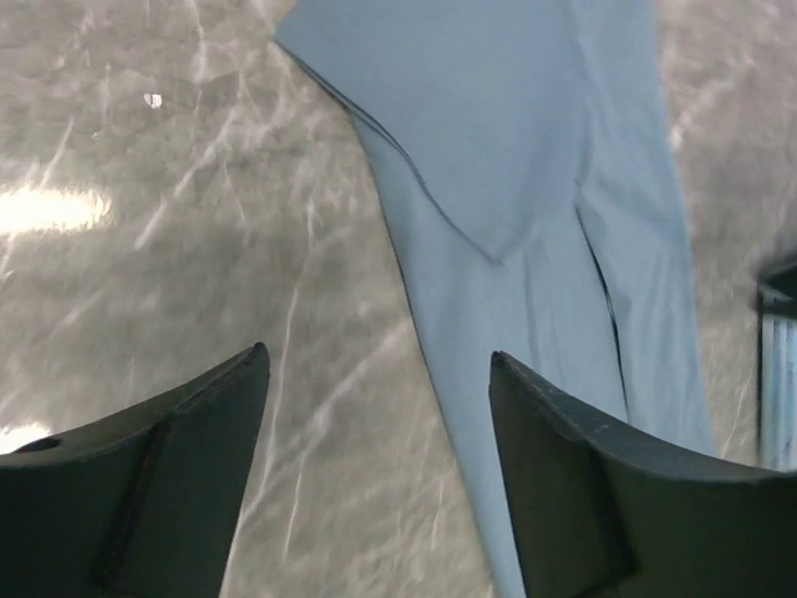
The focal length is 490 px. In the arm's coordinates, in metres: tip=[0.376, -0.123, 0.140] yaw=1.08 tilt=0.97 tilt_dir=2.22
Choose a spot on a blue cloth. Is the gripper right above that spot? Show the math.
Blue cloth: pixel (511, 117)
Spot straight below the gripper: (267, 328)
Gap right in the picture ≈ 0.158 m
Gap up in the picture ≈ 0.134 m
Picture right, in the arm's axes = (cos(yaw), sin(yaw)) = (cos(1.08), sin(1.08)) = (0.471, 0.882)
Picture up, in the arm's axes = (-sin(yaw), cos(yaw)) = (-0.882, 0.471)
Move = gap right · picture right + gap up · picture up = 0.158 · (0.471, 0.882) + 0.134 · (-0.882, 0.471) = (-0.044, 0.202) m
Target = tip + move = (0.376, -0.123) + (-0.044, 0.202) = (0.332, 0.079) m
Distance to move = √((-0.044)² + 0.202²) = 0.207 m
Lined up (within 0.02 m)? 0.207 ≥ 0.02, so no
